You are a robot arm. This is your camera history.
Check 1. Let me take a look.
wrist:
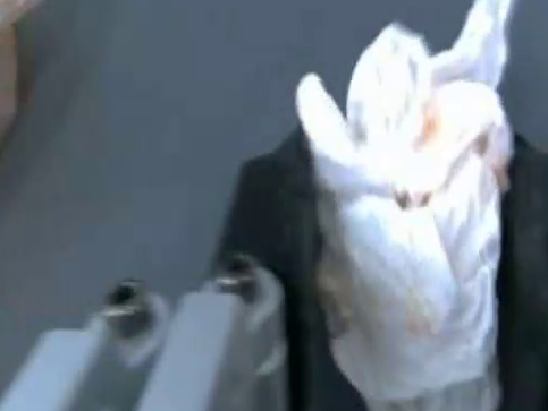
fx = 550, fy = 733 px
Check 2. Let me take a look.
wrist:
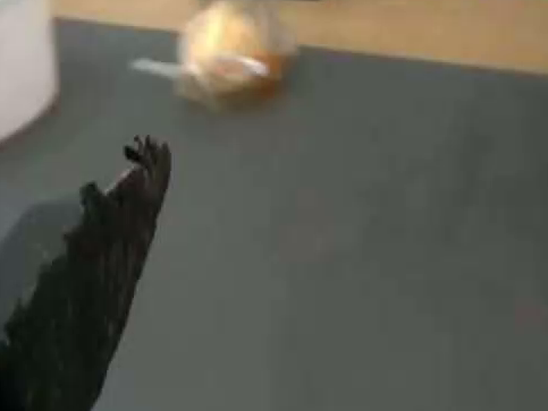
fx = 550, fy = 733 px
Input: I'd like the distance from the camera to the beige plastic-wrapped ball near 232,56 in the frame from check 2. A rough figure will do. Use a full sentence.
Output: Measured from the camera, the beige plastic-wrapped ball near 232,56 in the frame from check 2 is 489 mm away.
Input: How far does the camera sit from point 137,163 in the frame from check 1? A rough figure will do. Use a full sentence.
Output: Relative to the camera, point 137,163 in the frame from check 1 sits at a depth of 125 mm.
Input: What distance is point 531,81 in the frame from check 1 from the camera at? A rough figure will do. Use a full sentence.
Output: The depth at point 531,81 in the frame from check 1 is 125 mm.
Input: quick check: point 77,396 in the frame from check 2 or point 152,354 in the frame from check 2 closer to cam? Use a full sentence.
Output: Between point 77,396 in the frame from check 2 and point 152,354 in the frame from check 2, the one closer to the camera is point 77,396 in the frame from check 2.
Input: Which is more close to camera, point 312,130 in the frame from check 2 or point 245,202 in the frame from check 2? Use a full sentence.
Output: Between point 312,130 in the frame from check 2 and point 245,202 in the frame from check 2, the one that comes first in depth is point 245,202 in the frame from check 2.
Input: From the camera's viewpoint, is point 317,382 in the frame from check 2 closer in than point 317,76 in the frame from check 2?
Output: yep
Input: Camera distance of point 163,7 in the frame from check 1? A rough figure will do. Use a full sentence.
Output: The distance between the lens and point 163,7 in the frame from check 1 is 148 mm.
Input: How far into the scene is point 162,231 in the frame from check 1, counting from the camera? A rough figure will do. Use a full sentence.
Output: The range from the camera to point 162,231 in the frame from check 1 is 117 mm.
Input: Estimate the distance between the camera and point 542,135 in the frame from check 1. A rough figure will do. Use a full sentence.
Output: In camera coordinates, point 542,135 in the frame from check 1 has a depth of 117 mm.
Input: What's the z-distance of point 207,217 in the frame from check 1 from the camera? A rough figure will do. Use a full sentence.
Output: Seen from the camera, point 207,217 in the frame from check 1 lies at a depth of 118 mm.
